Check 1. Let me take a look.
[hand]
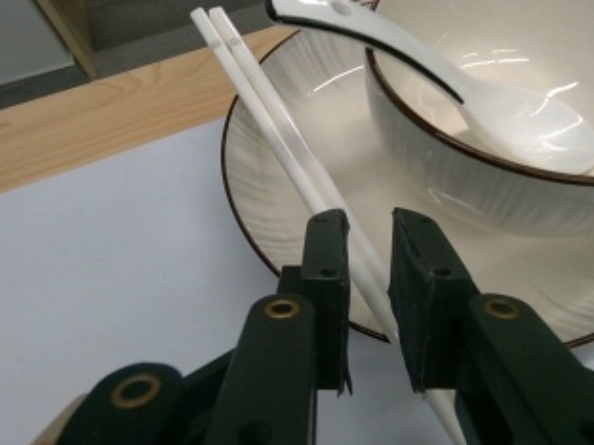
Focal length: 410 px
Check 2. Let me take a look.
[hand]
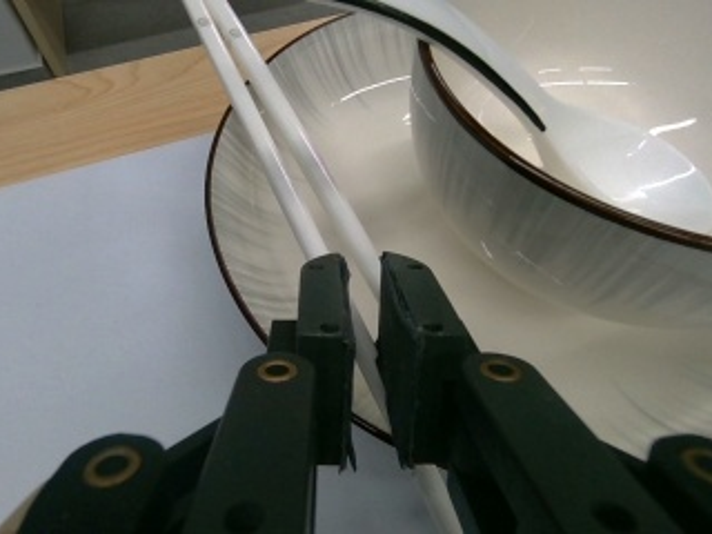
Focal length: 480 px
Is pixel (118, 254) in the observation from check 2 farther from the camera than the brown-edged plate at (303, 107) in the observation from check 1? Nope.
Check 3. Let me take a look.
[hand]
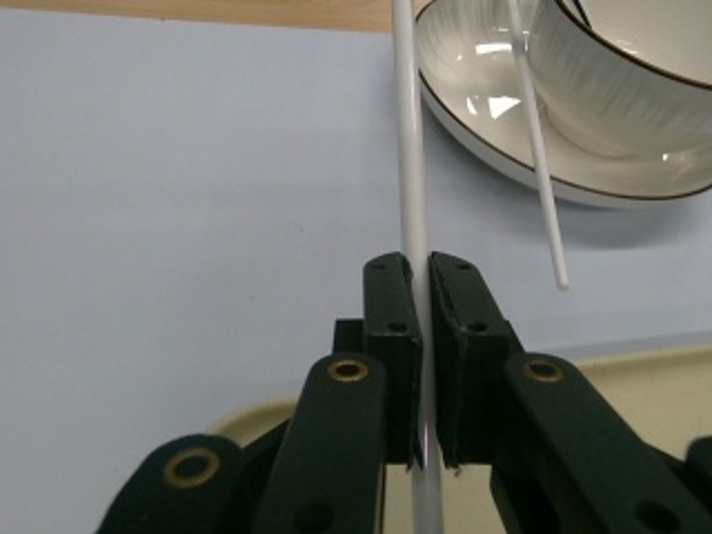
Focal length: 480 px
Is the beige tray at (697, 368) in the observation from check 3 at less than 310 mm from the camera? Yep.
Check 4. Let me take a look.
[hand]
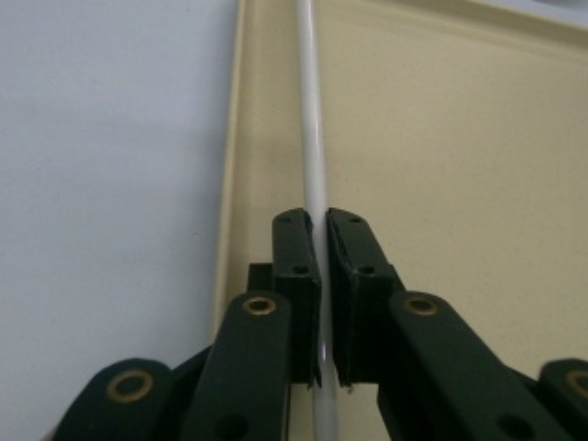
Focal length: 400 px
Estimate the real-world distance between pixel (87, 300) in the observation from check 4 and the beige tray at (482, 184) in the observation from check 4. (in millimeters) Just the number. 149
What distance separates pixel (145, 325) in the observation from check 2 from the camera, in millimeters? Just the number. 146
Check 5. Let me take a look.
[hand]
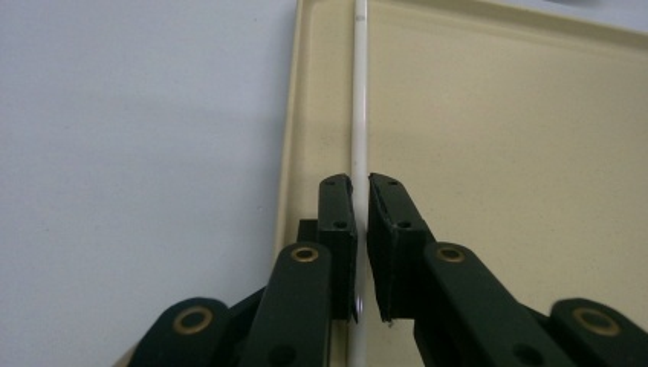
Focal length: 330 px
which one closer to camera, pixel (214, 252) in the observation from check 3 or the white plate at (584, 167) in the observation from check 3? pixel (214, 252) in the observation from check 3
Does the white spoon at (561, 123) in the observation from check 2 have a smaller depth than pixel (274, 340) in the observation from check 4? Nope.
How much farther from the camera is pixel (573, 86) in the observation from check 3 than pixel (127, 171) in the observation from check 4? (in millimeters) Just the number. 88
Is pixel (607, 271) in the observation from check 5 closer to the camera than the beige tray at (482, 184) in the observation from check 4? Yep.
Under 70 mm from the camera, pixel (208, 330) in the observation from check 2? Nope.
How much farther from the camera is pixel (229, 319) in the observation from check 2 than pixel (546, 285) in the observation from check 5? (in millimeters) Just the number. 26
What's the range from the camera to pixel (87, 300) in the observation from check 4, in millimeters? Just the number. 100
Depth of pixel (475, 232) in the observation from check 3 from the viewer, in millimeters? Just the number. 220
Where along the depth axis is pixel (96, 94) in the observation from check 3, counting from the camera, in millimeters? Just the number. 235
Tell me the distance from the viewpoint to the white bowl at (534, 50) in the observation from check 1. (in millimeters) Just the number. 151
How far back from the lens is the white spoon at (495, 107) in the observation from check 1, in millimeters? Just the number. 146
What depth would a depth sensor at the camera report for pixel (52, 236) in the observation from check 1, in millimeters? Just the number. 192
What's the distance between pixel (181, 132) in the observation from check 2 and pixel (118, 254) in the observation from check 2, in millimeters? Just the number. 85
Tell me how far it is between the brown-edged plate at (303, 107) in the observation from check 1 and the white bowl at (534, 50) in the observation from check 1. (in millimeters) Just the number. 99
